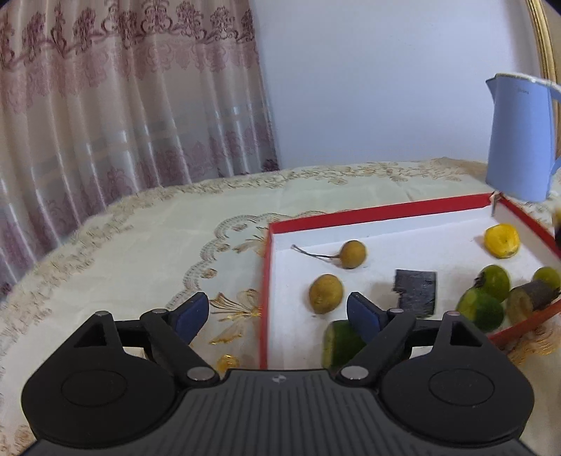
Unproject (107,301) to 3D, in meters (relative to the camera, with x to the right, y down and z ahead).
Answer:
(-0.201, 0.080, 0.252)

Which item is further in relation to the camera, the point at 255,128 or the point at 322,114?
the point at 255,128

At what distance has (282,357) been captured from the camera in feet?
0.569

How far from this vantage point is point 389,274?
0.756ft

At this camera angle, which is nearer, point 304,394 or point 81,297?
point 304,394

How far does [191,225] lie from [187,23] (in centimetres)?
90.3

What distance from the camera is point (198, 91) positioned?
0.883 m

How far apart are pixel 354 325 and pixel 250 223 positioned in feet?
0.877

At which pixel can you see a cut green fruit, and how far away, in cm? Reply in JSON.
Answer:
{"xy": [342, 346], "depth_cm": 14.3}

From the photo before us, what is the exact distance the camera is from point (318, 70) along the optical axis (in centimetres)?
101.6

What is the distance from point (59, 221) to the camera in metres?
0.564

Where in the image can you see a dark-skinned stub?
(533,298)

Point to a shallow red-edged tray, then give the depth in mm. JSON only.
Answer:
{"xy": [379, 212], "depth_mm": 283}

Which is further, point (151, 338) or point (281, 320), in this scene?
point (281, 320)

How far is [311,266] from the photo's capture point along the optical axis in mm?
261

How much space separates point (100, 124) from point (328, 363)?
0.883 metres

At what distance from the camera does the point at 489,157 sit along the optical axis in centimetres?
37.4

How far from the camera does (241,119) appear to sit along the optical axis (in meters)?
1.142

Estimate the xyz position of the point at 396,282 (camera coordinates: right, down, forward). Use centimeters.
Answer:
(8.6, 3.6, 17.6)

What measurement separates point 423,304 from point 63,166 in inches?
32.76
